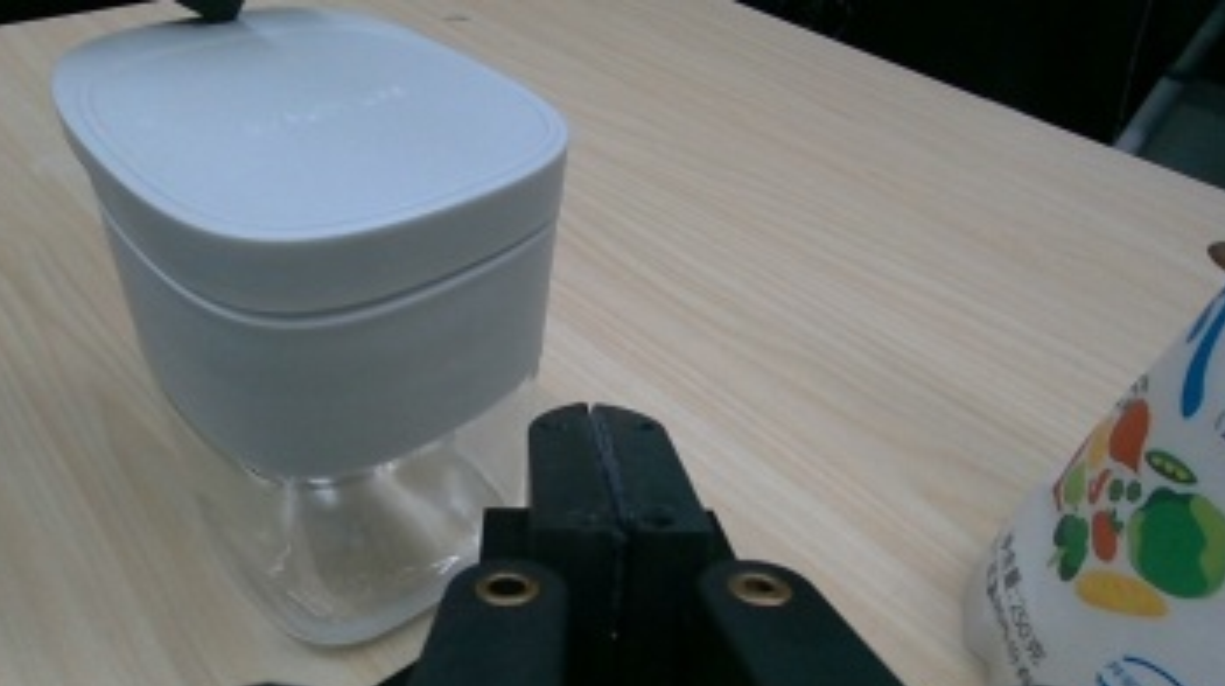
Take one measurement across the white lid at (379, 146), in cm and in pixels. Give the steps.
Physical size ≈ 7.6 cm
Edge pixels: (100, 188), (560, 120)
Size in the image = √((560 − 100)² + (188 − 120)²) = 465 px
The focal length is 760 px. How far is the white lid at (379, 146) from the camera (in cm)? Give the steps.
Depth = focal length × physical size ÷ size in the image = 760 × 7.6 ÷ 465 = 12.4 cm
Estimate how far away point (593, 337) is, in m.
0.28
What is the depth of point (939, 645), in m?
0.20
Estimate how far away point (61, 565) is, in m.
0.19
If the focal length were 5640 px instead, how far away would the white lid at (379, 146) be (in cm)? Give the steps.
Depth = focal length × physical size ÷ size in the image = 5640 × 7.6 ÷ 465 = 92.2 cm
